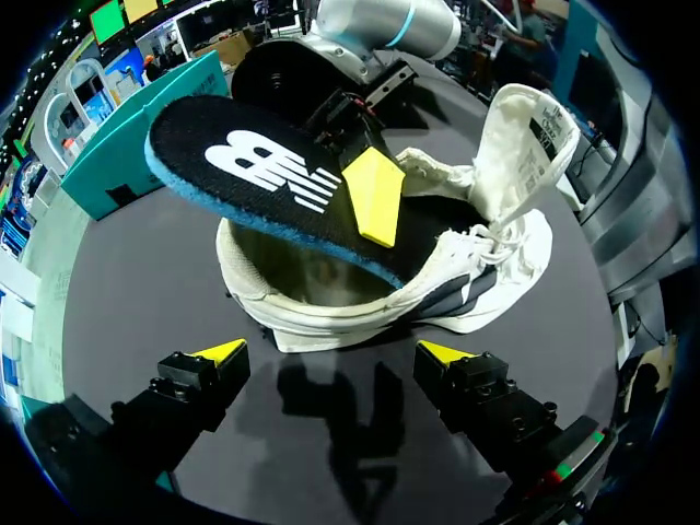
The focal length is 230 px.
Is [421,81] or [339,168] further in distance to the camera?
[421,81]

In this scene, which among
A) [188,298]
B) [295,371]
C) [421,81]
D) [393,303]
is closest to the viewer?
[393,303]

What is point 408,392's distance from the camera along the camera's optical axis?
0.161 metres

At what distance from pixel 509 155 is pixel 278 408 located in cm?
24.6

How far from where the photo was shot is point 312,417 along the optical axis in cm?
15.5

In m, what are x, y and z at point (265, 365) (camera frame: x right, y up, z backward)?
(-0.065, -0.088, -0.174)

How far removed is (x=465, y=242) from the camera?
0.097 metres

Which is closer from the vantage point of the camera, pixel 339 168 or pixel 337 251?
pixel 337 251

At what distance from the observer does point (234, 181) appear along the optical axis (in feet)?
0.181

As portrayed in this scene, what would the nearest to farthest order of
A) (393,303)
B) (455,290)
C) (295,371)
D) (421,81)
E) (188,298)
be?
(393,303), (455,290), (295,371), (188,298), (421,81)

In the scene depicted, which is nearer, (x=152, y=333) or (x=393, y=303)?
(x=393, y=303)

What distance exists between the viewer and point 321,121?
0.450ft

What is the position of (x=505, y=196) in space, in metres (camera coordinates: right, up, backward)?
(0.102, 0.041, -0.114)

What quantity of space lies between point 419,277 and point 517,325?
168mm

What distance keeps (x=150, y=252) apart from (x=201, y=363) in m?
0.271

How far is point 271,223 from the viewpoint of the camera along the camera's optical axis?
60mm

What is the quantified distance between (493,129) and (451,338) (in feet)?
0.544

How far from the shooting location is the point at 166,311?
196 millimetres

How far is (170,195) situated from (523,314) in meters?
0.486

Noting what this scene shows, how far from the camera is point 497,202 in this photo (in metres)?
0.121

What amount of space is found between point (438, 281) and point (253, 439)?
0.628 feet

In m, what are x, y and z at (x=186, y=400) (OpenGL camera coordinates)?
(-0.046, -0.041, -0.048)

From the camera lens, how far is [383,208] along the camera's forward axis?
0.310ft
